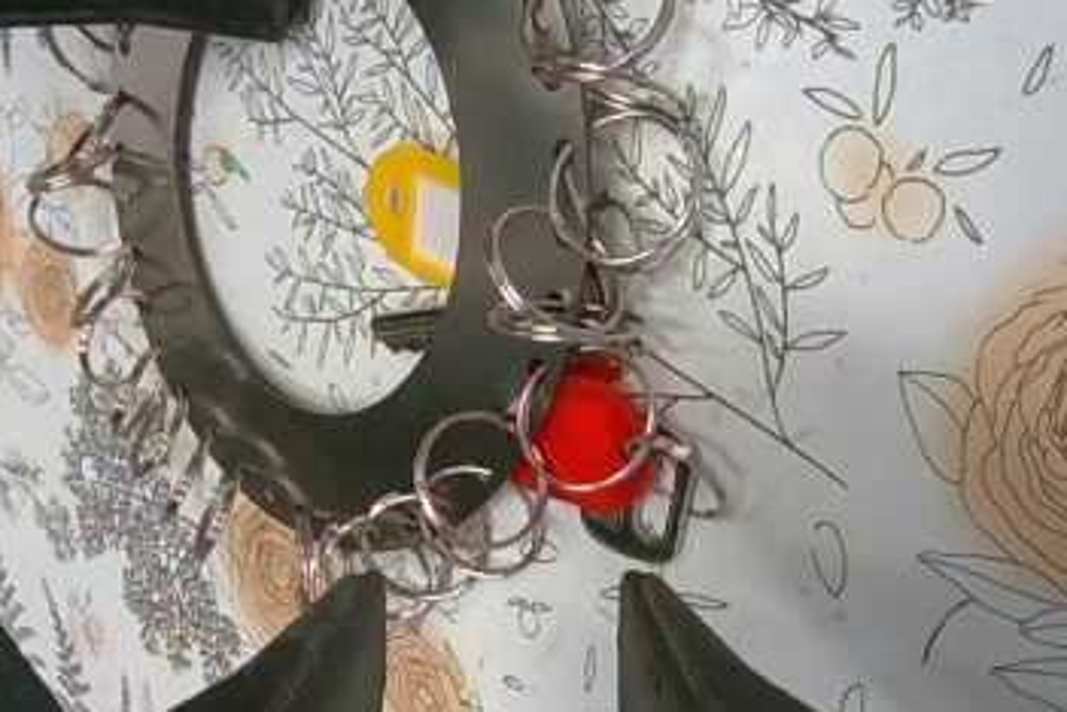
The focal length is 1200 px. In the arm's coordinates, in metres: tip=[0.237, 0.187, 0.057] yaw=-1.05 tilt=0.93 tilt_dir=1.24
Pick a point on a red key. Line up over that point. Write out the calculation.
Red key: at (591, 430)
Going straight down, the gripper lands at: (701, 521)
Offset right in the image ≈ -0.015 m
Offset up in the image ≈ 0.013 m
Image right, in the arm's axes = (cos(yaw), sin(yaw)) = (cos(-1.05), sin(-1.05)) = (0.498, -0.867)
Image up, in the arm's axes = (-sin(yaw), cos(yaw)) = (0.867, 0.498)
Move = offset right × image right + offset up × image up = -0.015 × (0.498, -0.867) + 0.013 × (0.867, 0.498) = (0.004, 0.019) m
New position = tip + move = (0.237, 0.187) + (0.004, 0.019) = (0.241, 0.206) m
Length of the move = √(0.004² + 0.019²) = 0.019 m
Lined up to begin with (within 0.02 m)? 0.019 < 0.02, so yes
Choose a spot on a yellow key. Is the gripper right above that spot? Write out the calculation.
Yellow key: at (408, 187)
Going straight down, the gripper lands at: (701, 521)
Offset right in the image ≈ -0.062 m
Offset up in the image ≈ 0.049 m
Image right, in the arm's axes = (cos(yaw), sin(yaw)) = (cos(-1.05), sin(-1.05)) = (0.498, -0.867)
Image up, in the arm's axes = (-sin(yaw), cos(yaw)) = (0.867, 0.498)
Move = offset right × image right + offset up × image up = -0.062 × (0.498, -0.867) + 0.049 × (0.867, 0.498) = (0.012, 0.078) m
New position = tip + move = (0.237, 0.187) + (0.012, 0.078) = (0.249, 0.265) m
Length of the move = √(0.012² + 0.078²) = 0.079 m
Lined up (within 0.02 m)? 0.079 ≥ 0.02, so no
